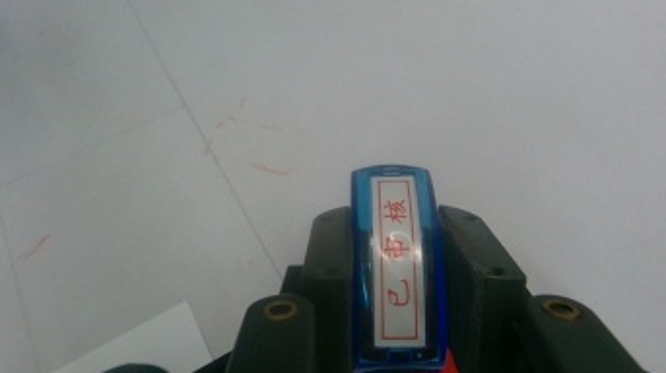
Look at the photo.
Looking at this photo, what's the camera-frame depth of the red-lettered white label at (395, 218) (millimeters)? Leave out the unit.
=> 92
